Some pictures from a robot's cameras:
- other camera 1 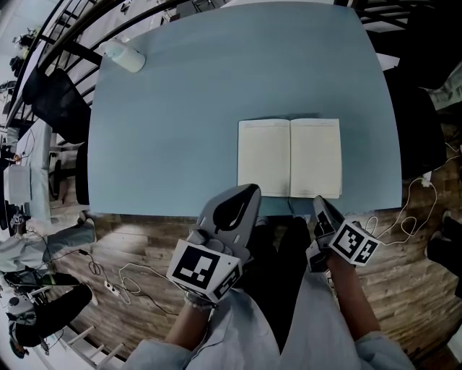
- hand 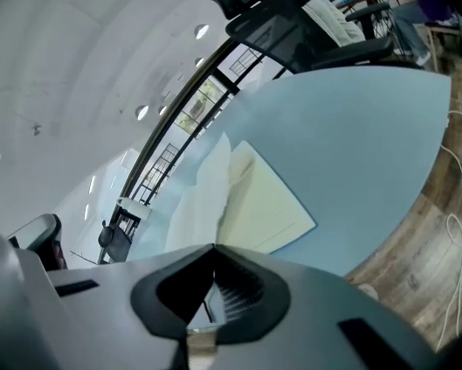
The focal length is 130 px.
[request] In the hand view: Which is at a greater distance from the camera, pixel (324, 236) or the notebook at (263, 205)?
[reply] notebook at (263, 205)
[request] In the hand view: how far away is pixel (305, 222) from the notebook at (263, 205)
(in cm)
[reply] 5
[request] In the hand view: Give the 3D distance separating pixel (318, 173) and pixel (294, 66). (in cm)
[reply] 58
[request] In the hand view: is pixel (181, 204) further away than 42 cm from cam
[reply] no
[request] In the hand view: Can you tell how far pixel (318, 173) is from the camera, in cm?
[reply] 12
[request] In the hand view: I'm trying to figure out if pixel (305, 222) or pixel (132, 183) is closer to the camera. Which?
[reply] pixel (305, 222)
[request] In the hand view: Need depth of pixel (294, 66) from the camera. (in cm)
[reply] 41
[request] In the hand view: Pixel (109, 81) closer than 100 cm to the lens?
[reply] no
